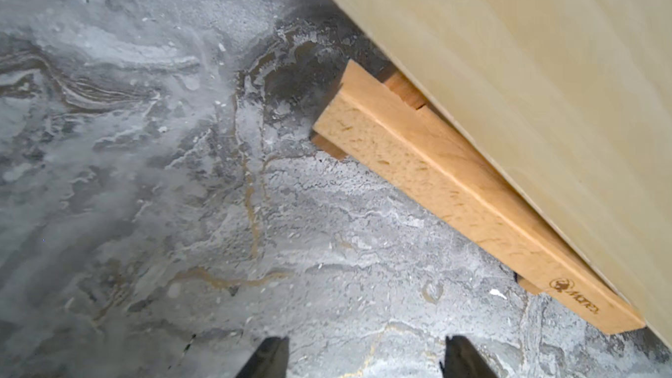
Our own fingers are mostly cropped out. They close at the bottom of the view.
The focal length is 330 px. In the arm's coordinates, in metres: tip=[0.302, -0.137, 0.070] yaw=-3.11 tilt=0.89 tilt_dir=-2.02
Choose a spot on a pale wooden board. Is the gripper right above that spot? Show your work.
Pale wooden board: pixel (621, 32)
Going straight down, the gripper lands at: (301, 329)
Error right in the picture ≈ 0.049 m
Error up in the picture ≈ 0.082 m
Picture right, in the arm's axes = (cos(yaw), sin(yaw)) = (cos(-3.11), sin(-3.11)) = (-1.000, -0.032)
Picture up, in the arm's axes = (-sin(yaw), cos(yaw)) = (0.032, -1.000)
Move = error right * picture right + error up * picture up = 0.049 * (-1.000, -0.032) + 0.082 * (0.032, -1.000) = (-0.046, -0.084) m
Goal = tip + move = (0.302, -0.137) + (-0.046, -0.084) = (0.256, -0.221) m
Distance to move = sqrt((-0.046)^2 + (-0.084)^2) = 0.096 m
Lined up (within 0.02 m)? 0.096 >= 0.02, so no
